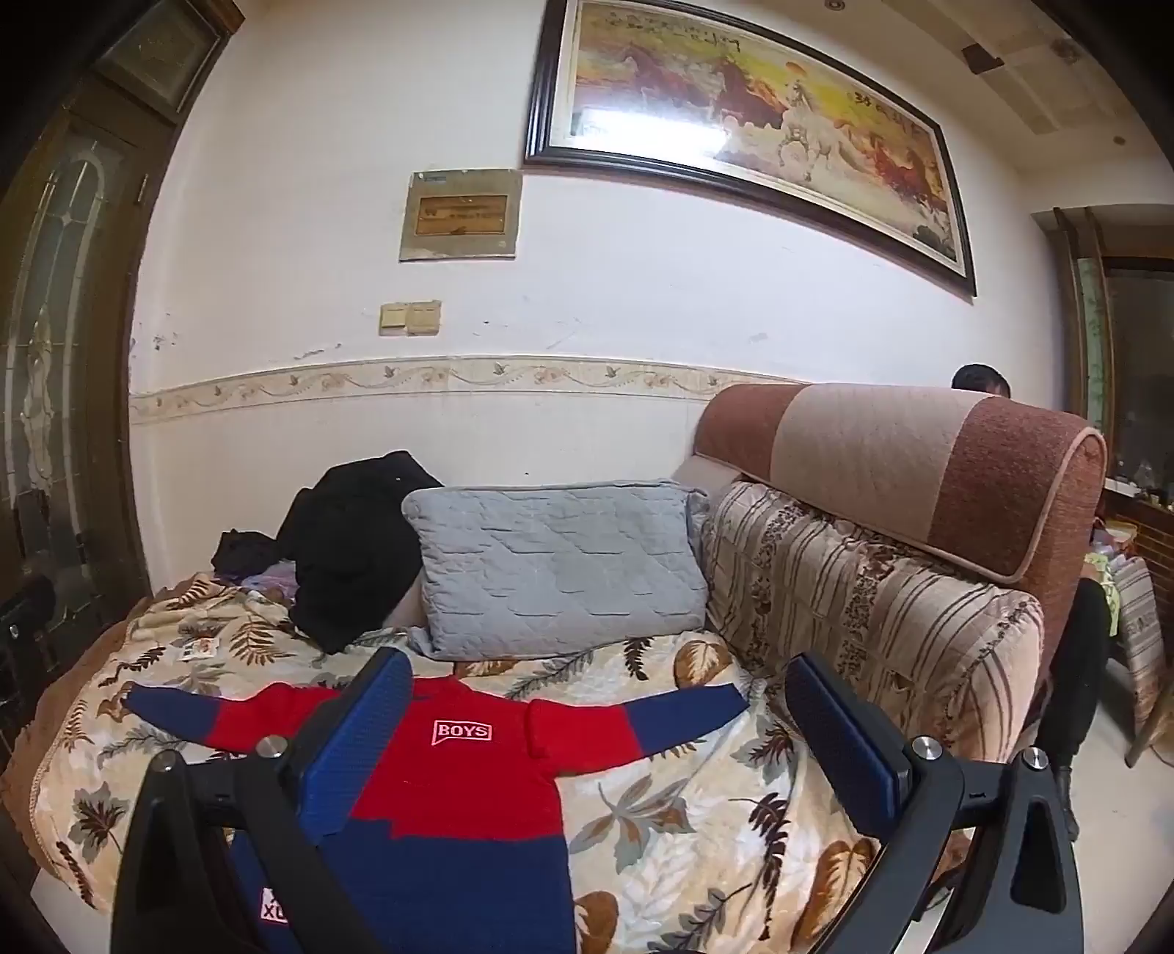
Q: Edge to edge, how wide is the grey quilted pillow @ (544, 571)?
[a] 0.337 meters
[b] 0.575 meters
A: a
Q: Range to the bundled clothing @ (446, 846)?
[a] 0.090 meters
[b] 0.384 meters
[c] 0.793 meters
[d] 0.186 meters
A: b
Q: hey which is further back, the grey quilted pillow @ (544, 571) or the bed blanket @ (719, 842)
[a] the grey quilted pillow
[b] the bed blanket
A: a
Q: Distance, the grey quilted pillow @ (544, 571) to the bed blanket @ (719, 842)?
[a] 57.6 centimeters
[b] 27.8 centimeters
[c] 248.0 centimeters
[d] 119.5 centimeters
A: a
